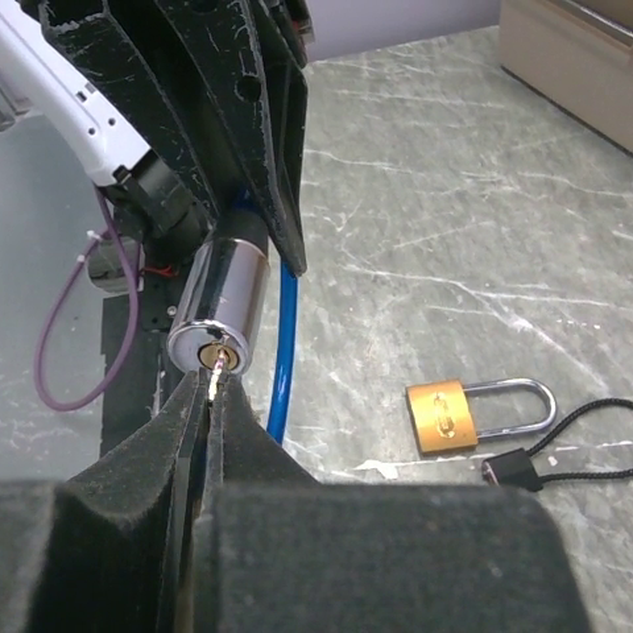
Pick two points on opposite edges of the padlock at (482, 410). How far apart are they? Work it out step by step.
Physical span ≈ 11.8 cm
Edges: (413, 421), (554, 399)
Span in the image = √((554 - 413)² + (421 - 399)²) = 143 px
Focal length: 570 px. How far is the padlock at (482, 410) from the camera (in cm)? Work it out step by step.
Distance = focal length · physical span / span in the image = 570 · 11.8 / 143 = 47.0 cm
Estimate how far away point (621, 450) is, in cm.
44.2
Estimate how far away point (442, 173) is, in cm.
59.7
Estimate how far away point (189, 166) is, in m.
0.197
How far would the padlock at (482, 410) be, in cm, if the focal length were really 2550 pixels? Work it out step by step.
Distance = focal length · physical span / span in the image = 2550 · 11.8 / 143 = 210.4 cm
